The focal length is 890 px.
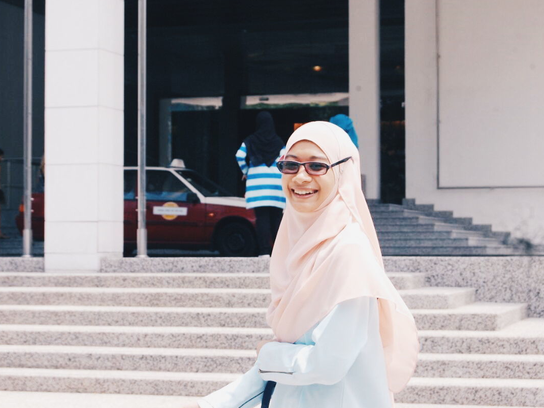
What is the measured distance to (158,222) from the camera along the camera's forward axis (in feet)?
44.1

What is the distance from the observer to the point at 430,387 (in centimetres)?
686

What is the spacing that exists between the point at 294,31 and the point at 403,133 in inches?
210

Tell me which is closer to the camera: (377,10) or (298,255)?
(298,255)

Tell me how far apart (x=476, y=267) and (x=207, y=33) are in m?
14.4

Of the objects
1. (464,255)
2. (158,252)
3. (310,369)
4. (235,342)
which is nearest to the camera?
(310,369)

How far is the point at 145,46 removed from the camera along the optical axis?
1075cm

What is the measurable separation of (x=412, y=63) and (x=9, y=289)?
8725 mm

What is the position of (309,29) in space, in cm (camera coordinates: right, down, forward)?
(89, -419, 2127)

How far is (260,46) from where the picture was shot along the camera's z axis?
21.9 meters

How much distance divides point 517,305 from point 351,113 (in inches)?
303

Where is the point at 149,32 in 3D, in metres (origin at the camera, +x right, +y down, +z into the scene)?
(-3.11, -4.33, 22.43)

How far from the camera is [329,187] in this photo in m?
2.39

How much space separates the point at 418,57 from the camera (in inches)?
609

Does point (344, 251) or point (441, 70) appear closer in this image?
point (344, 251)

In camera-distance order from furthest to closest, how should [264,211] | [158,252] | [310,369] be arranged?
[158,252]
[264,211]
[310,369]

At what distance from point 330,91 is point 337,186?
19401 millimetres

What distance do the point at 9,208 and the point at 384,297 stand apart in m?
17.9

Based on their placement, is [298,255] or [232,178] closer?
[298,255]

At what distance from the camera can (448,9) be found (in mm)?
15190

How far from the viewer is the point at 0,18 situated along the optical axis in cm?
2000

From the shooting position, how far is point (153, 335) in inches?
318

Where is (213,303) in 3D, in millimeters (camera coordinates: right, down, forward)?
(-576, 968, 8674)
